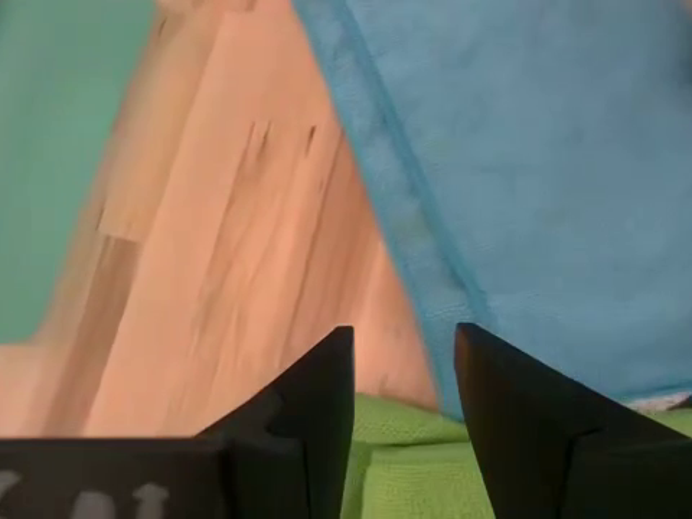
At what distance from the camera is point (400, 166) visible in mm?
226

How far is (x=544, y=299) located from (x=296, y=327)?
0.11 meters

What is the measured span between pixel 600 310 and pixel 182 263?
0.20 m

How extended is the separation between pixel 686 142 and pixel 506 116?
7.4 cm

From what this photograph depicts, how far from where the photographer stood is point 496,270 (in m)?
0.20

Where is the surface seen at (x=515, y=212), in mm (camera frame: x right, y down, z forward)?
(75, -21, 203)

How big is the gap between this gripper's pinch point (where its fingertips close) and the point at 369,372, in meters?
0.10

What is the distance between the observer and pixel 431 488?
0.551 feet

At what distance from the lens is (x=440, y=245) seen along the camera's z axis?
0.690ft

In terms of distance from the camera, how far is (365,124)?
23.8 centimetres

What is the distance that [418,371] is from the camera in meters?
0.20

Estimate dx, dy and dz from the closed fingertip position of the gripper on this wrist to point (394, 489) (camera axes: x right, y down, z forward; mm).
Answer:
(5, 65, 62)

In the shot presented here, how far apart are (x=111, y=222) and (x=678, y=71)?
297mm

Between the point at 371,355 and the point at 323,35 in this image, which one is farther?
the point at 323,35

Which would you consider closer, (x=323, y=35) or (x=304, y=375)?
(x=304, y=375)

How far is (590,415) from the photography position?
0.202 ft

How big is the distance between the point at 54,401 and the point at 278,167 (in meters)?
0.18

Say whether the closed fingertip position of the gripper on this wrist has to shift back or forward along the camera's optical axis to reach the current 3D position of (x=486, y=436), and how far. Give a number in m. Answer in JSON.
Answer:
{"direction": "back", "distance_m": 0.025}

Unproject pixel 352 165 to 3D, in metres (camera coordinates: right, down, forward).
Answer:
(0.003, -0.047, 0.235)

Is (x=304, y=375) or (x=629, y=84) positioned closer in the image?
(x=304, y=375)

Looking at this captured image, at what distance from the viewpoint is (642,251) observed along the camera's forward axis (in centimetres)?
18.3

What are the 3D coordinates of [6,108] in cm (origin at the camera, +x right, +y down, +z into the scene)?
(-23.8, -10.6, 33.2)

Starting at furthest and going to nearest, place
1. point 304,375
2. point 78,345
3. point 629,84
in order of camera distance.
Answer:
point 78,345 → point 629,84 → point 304,375

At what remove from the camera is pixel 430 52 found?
0.24 meters

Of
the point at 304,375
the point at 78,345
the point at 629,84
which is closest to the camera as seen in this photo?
the point at 304,375

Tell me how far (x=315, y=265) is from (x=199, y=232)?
0.07 meters

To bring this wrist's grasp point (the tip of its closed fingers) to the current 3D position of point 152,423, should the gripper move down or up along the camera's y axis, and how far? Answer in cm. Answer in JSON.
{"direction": "down", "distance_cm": 6.1}
